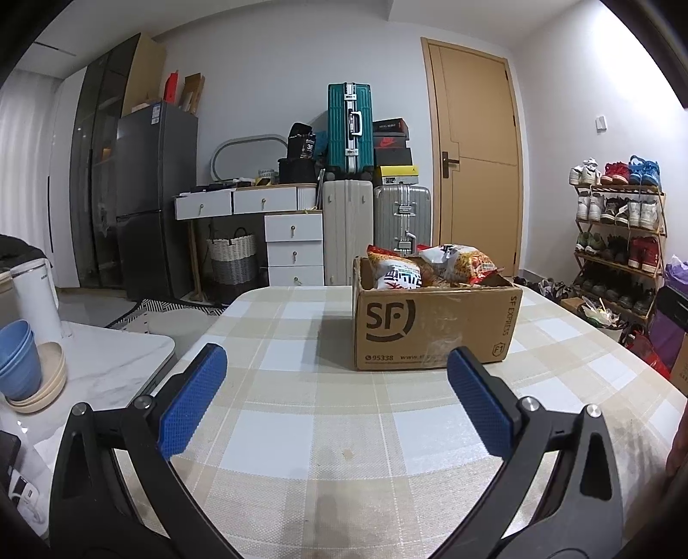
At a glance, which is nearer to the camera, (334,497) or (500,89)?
(334,497)

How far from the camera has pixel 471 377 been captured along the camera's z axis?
8.6cm

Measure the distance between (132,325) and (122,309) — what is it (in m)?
0.447

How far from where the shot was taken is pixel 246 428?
23.6 cm

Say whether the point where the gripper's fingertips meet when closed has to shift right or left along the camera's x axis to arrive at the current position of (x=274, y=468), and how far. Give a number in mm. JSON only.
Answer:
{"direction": "left", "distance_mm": 56}

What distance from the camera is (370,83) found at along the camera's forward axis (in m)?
2.108

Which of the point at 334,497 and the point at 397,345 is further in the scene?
the point at 397,345

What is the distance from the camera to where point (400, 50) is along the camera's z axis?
2004 millimetres

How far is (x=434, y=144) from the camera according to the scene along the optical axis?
2368 millimetres

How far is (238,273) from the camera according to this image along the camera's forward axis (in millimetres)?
1894

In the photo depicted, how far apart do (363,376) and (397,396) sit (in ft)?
0.189

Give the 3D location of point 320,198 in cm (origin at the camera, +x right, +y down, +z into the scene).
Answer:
(-11.1, -48.2, 174.6)

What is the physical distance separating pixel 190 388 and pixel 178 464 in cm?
20.4

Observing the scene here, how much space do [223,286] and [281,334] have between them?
1.656 meters

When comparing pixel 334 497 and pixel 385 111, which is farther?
pixel 385 111

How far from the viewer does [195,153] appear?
7.133 feet

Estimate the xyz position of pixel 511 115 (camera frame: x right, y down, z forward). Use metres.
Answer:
(2.100, -1.866, 2.271)

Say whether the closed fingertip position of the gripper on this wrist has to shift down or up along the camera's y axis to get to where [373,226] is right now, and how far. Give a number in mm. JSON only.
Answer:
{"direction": "up", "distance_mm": 326}

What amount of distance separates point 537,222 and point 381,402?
316.0 centimetres

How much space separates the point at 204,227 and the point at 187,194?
0.361 metres

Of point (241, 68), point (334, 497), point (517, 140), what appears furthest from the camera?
point (517, 140)

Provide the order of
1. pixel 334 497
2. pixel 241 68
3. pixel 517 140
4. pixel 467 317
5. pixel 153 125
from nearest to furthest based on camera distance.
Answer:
pixel 334 497, pixel 467 317, pixel 153 125, pixel 241 68, pixel 517 140

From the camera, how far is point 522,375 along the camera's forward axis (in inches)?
11.58

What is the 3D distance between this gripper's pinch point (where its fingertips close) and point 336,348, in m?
0.286

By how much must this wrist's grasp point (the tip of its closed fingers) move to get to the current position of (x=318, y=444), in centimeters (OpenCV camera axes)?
(-1.7, 13.8, 9.2)

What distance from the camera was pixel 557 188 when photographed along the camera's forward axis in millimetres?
1953

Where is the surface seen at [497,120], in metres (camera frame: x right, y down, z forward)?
(1.858, -1.733, 2.292)
